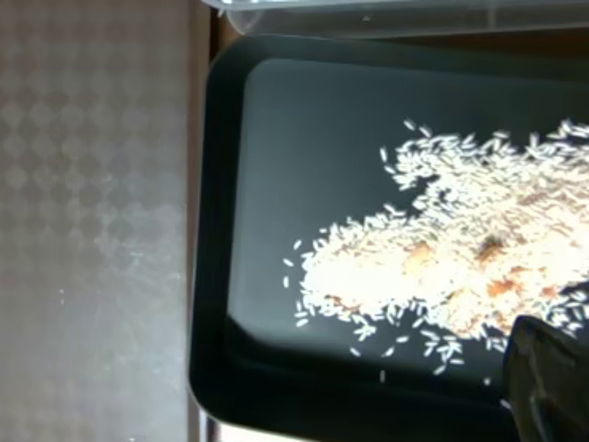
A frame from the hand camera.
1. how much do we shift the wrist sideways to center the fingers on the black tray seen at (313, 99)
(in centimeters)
3.3 cm right, more or less.
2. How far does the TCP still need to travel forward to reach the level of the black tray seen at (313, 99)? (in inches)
Approx. 6.8 in.
